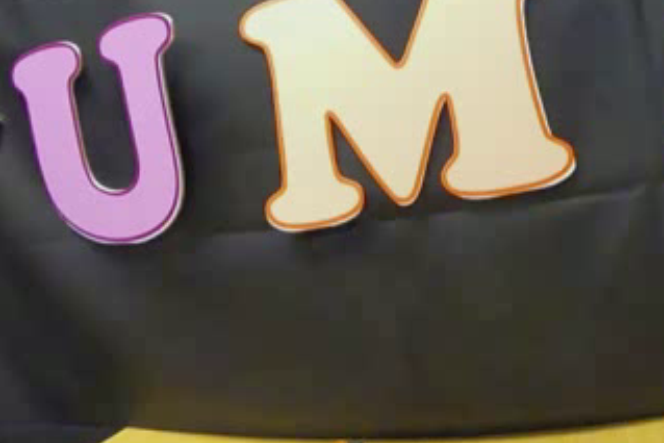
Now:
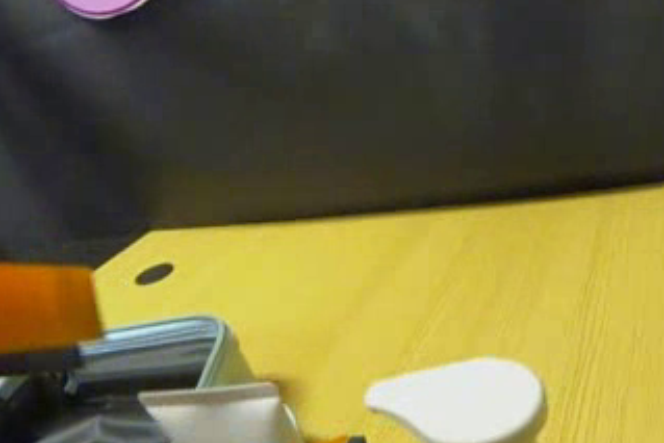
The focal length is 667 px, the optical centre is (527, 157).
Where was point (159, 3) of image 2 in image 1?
[164, 242]
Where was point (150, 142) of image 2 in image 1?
[137, 355]
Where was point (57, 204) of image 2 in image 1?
[29, 388]
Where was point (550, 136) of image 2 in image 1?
[513, 388]
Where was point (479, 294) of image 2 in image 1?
out of view
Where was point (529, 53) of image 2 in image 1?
[499, 321]
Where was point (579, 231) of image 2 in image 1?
out of view
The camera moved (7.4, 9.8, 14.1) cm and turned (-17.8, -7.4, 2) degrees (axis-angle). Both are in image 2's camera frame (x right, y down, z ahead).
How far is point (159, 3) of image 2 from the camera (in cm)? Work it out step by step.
In image 1: (164, 242)
Lens distortion: too large to triangulate
Estimated depth ≈ 72.3 cm
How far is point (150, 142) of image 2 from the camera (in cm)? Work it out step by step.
In image 1: (137, 355)
Lens distortion: too large to triangulate
Estimated depth ≈ 80.8 cm
